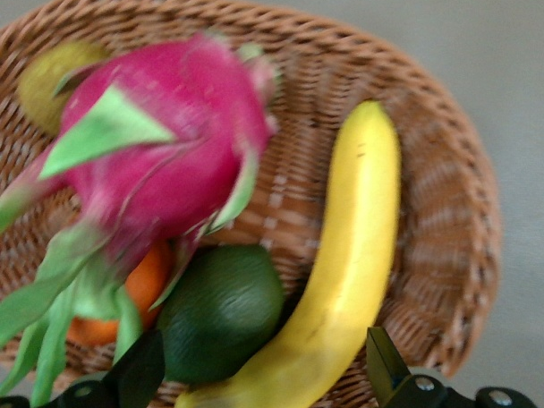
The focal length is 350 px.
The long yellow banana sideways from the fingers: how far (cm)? 2.0 to the right
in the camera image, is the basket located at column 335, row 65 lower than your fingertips no
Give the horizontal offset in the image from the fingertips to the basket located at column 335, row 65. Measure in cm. 4.0 to the right
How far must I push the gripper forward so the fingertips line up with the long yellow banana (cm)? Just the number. 1.0
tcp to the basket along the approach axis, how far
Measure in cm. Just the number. 6.1
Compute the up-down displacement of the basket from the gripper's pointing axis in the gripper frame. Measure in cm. 14.1 up
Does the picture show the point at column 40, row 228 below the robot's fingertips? no
